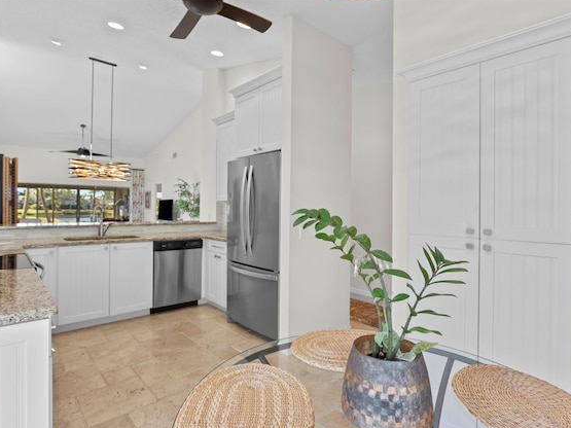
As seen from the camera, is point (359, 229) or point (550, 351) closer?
point (550, 351)

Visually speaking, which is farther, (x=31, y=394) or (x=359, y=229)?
(x=359, y=229)

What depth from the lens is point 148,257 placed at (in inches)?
149

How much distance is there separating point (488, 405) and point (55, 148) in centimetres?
1077

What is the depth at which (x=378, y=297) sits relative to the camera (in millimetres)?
800

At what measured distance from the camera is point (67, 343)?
3.03 meters

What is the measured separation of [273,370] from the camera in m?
1.05

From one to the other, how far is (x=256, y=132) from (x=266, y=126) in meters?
0.18

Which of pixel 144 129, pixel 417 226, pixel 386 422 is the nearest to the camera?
pixel 386 422

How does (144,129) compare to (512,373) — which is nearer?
(512,373)

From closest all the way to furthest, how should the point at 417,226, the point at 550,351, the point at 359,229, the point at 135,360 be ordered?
1. the point at 550,351
2. the point at 417,226
3. the point at 135,360
4. the point at 359,229

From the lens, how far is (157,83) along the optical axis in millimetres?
5892

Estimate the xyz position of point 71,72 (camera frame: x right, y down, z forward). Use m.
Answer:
(-3.70, -2.44, 5.57)

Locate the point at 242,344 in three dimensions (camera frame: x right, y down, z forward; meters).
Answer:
(-0.41, 1.24, 3.09)

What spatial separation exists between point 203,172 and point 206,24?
2126 millimetres

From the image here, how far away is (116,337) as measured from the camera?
3.17 meters

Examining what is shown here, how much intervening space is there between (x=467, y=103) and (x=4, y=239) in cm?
432

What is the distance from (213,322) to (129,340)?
0.87 meters

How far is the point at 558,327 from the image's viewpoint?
1700 mm

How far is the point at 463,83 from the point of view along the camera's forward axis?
204 centimetres

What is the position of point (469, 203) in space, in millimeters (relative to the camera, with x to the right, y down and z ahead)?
(1134, -67, 2017)

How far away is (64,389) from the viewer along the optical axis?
2252 mm

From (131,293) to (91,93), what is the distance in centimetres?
477
